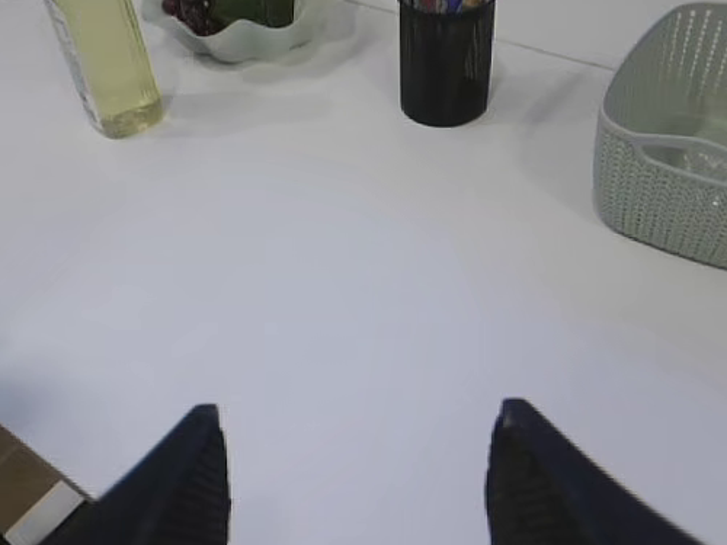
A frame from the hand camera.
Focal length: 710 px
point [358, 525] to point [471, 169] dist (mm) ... 312
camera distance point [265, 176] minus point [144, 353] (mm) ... 127
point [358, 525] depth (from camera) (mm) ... 368
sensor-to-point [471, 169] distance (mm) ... 577
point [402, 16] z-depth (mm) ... 582
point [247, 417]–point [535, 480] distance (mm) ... 343
